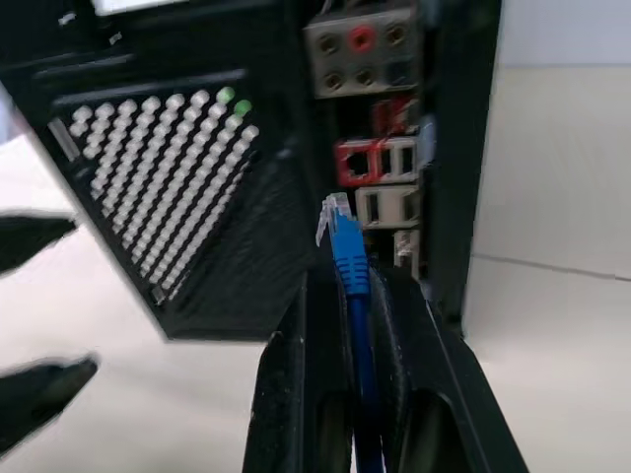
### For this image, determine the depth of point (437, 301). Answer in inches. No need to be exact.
8

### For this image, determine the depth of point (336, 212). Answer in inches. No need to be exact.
4

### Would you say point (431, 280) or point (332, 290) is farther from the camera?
point (431, 280)

